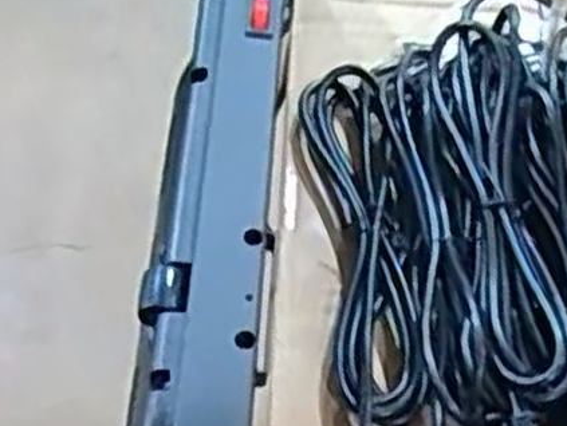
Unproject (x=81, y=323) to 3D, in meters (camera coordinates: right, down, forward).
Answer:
(-0.329, 0.182, 1.736)

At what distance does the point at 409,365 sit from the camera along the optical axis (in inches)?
21.72

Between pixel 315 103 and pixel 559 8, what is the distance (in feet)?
0.52

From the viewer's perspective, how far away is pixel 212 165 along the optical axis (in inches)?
18.39

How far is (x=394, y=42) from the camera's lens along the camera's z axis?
2.239ft

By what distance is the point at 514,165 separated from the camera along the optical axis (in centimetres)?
58.4

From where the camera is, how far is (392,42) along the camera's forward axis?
68.5 cm

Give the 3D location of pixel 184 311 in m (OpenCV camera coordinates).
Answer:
(-0.041, 0.041, 0.436)

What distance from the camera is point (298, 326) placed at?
1.904 ft

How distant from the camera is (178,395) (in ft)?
1.37

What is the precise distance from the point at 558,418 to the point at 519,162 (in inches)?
5.78

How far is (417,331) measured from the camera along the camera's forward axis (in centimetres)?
56.1

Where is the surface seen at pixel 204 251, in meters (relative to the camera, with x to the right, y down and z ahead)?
(-0.033, 0.017, 0.452)

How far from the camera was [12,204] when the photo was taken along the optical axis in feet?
6.04
